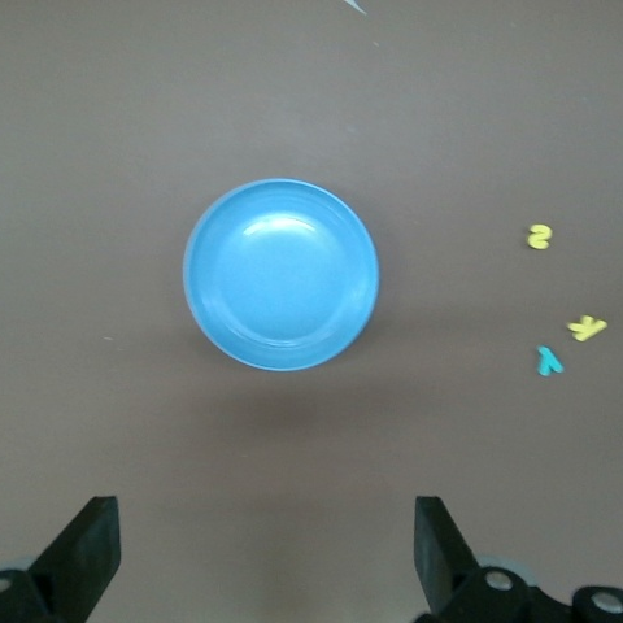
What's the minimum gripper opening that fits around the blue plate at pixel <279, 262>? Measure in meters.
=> 0.199 m
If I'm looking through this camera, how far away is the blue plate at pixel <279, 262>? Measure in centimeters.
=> 53.4 cm
